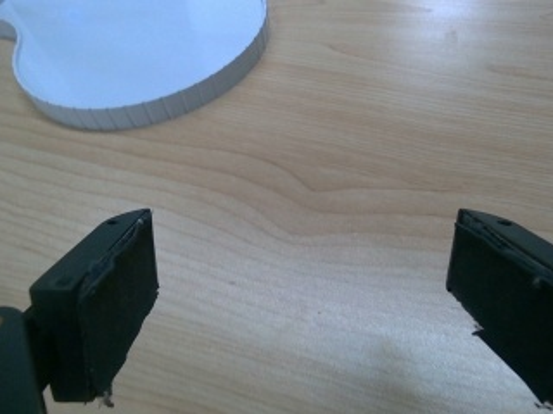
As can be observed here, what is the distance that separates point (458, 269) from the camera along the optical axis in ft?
0.295

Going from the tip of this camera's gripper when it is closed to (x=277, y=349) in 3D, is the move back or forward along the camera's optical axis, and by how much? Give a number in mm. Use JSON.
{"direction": "forward", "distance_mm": 26}

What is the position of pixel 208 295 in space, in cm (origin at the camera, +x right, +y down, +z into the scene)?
(-2.8, 3.6, 15.2)

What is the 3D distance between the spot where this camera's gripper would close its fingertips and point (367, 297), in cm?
5.3

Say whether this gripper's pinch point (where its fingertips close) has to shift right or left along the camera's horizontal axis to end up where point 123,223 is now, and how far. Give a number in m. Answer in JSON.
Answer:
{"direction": "left", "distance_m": 0.042}

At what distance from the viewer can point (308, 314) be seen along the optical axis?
14.4cm

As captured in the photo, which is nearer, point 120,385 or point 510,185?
point 120,385

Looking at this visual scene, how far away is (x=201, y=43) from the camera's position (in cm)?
22.6

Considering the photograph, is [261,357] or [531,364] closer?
[531,364]

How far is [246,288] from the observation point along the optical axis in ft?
0.499

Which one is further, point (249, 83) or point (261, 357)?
point (249, 83)

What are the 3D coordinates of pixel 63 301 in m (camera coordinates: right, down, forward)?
(-0.036, 0.016, 0.062)

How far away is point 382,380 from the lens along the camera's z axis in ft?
0.425

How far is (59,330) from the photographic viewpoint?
0.206ft

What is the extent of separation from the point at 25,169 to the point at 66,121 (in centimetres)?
3.5

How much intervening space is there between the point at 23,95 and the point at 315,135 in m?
0.191

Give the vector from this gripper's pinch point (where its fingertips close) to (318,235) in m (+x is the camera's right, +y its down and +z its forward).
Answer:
(0.012, 0.006, 0.050)

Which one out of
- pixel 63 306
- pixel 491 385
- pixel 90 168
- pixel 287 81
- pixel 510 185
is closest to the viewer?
pixel 63 306

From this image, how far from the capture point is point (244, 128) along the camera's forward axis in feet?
0.662

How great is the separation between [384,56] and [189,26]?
124 millimetres

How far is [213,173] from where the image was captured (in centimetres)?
18.7

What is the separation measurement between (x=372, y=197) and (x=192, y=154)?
9.3 cm

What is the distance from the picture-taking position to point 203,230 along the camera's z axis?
169mm

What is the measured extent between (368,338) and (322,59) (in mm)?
165

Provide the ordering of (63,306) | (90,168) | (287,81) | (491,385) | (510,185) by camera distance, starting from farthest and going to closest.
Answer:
(287,81) → (90,168) → (510,185) → (491,385) → (63,306)

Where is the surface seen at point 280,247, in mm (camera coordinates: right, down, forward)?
(2, 17, 161)

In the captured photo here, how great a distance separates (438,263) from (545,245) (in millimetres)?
79
